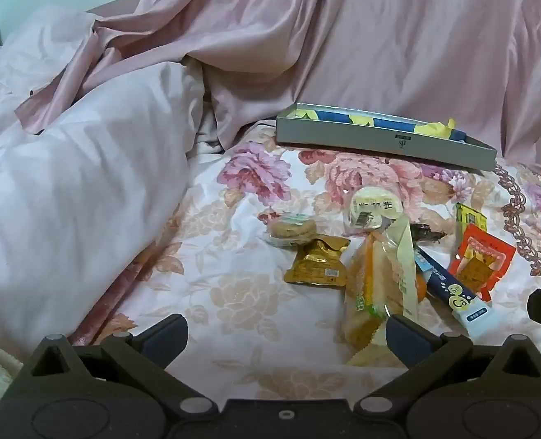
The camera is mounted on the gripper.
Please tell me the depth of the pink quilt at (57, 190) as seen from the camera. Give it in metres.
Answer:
0.196 m
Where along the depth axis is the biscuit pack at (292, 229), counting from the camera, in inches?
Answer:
13.5 in
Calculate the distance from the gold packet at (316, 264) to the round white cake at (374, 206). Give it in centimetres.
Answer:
12.9 cm
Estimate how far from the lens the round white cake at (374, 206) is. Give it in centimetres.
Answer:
38.6 cm
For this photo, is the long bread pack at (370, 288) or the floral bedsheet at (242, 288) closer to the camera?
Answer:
the long bread pack
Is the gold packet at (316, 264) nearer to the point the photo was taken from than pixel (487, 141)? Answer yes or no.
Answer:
yes
